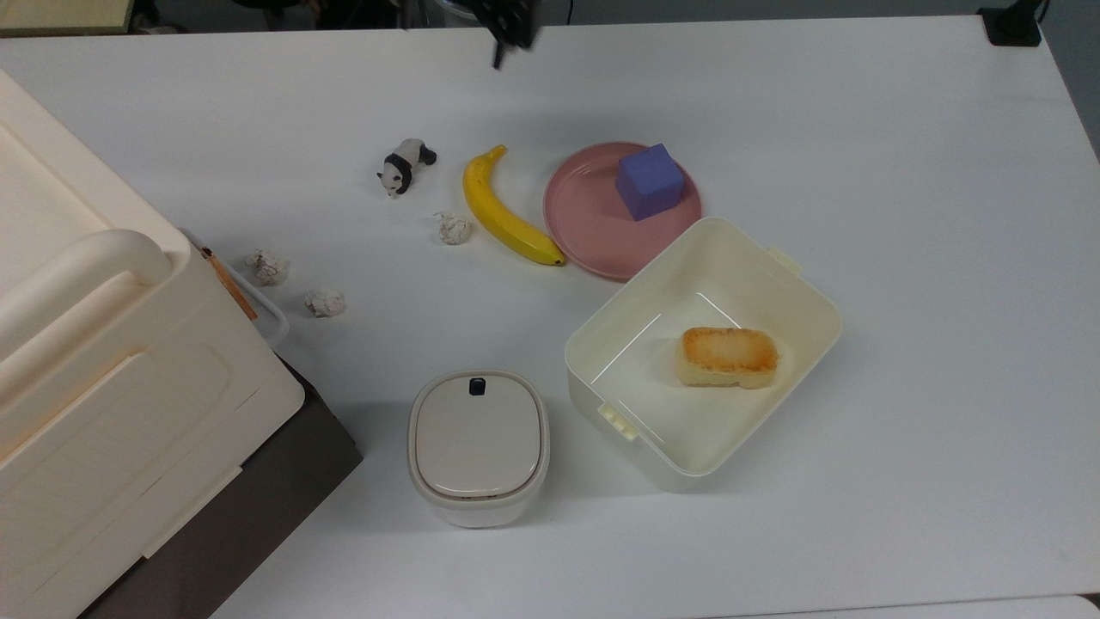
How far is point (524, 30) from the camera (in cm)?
64.0
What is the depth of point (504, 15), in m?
0.662
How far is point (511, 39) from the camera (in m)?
0.665
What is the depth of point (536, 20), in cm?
64.4
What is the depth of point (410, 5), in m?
0.681
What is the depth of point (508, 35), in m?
0.659
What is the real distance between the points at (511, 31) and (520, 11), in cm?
3.9
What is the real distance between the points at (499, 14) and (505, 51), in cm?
3.8
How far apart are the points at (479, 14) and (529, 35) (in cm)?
4.5
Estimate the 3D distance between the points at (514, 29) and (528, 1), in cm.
5.0
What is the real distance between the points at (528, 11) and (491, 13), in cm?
4.3
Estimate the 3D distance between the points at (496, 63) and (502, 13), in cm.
5.3
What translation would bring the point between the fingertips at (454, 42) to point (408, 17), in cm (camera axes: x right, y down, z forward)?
-3.9, -1.7, -1.7
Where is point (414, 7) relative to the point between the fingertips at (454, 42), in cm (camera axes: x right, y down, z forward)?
-3.5, -2.8, -1.1
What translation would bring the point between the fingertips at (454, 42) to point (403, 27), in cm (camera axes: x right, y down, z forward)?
-4.5, -1.1, -0.9
